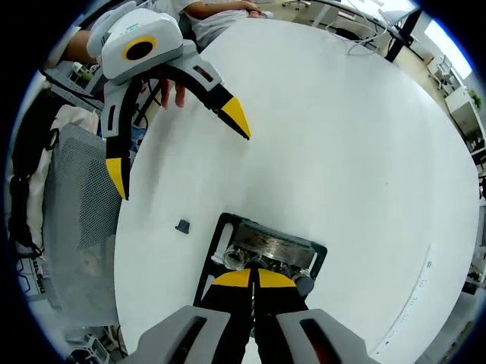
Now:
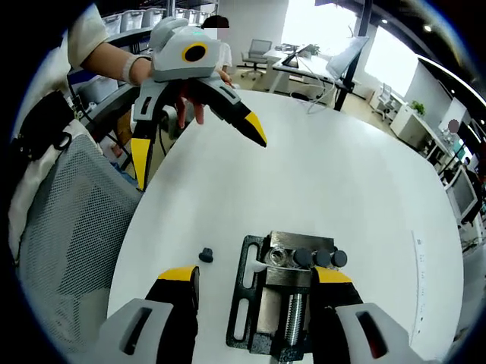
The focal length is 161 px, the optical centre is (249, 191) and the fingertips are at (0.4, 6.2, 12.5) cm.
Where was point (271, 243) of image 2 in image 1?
[234, 239]
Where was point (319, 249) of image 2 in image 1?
[290, 259]
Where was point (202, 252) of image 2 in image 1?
[178, 224]
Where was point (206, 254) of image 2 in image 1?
[182, 226]
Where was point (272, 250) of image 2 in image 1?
[232, 250]
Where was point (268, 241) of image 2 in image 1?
[235, 233]
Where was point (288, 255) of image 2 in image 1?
[250, 259]
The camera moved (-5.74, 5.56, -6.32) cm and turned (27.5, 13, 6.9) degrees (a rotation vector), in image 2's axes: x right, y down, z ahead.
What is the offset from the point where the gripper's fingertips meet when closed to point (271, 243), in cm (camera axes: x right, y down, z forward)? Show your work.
Match in image 1: (234, 239)
Lens distortion: small
Without the rotation = (234, 239) rotated by (-27.5, -13, -6.9) degrees = (197, 359)
Disparity in y = 359 - 243 = 116 px
Pixels from centre = 359 - 191 = 168 px
Depth = (focal length * move down - pixels from centre * move ahead) / disparity = (161 * 5.56 - 168 * (-6.32)) / 116 = (895.16 - (-1061.76)) / 116 = 1956.92 / 116 = 16.9 cm
Right of the camera ~ 2.4 cm
Down from the camera ~ 5.6 cm
From the fingertips = (right, down, depth) - fingertips = (2.4, 5.6, 16.9) - (0.4, 6.2, 12.5) = (2.0, -0.6, 4.4) cm
Between the fingers? no
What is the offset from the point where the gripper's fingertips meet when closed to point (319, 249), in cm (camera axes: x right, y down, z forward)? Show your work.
Match in image 1: (290, 259)
Lens distortion: noticeable, but triangulation still works here
Without the rotation = (290, 259) rotated by (-27.5, -13, -6.9) degrees = (277, 371)
Disparity in y = 371 - 249 = 122 px
Pixels from centre = 371 - 191 = 180 px
Depth = (focal length * move down - pixels from centre * move ahead) / disparity = (161 * 5.56 - 180 * (-6.32)) / 122 = (895.16 - (-1137.6)) / 122 = 2032.76 / 122 = 16.7 cm
Right of the camera ~ 8.1 cm
Down from the camera ~ 6.7 cm
From the fingertips = (right, down, depth) - fingertips = (8.1, 6.7, 16.7) - (0.4, 6.2, 12.5) = (7.7, 0.5, 4.2) cm
Between the fingers? no
